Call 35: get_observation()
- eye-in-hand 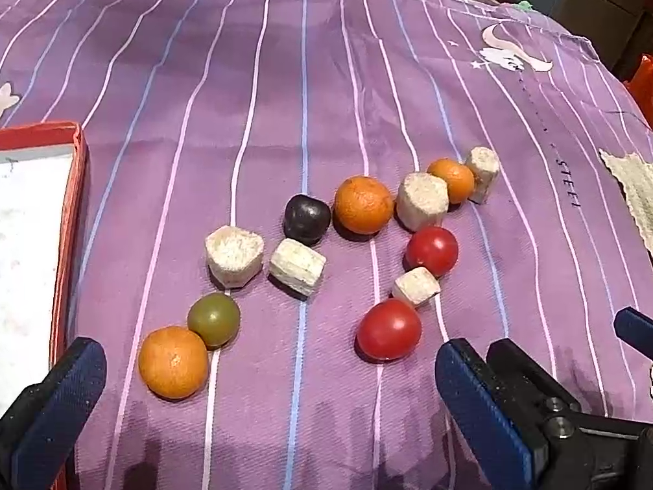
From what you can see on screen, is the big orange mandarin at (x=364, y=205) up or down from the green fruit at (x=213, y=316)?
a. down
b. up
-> b
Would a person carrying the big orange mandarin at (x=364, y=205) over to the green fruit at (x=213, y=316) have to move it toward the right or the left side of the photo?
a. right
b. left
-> b
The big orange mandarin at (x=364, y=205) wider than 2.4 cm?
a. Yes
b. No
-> a
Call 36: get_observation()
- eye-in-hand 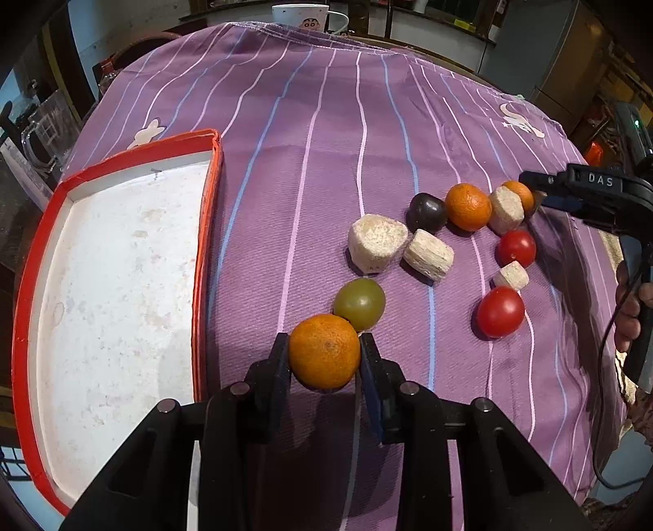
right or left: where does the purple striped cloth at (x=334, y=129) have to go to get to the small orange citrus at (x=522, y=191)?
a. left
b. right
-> b
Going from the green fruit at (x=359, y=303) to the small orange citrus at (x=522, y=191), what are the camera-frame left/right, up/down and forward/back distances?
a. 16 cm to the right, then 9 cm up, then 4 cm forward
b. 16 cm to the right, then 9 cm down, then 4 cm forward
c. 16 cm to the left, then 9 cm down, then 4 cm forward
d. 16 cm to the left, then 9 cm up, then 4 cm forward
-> a
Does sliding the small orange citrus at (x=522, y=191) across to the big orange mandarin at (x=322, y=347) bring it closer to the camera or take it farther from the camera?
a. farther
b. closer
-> b
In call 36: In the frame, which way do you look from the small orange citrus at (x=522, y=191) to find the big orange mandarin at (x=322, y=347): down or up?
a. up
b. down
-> b
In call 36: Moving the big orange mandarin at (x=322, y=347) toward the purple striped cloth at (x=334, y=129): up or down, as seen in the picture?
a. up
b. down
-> a
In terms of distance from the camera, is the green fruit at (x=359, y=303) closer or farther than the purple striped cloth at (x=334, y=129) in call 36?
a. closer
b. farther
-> a
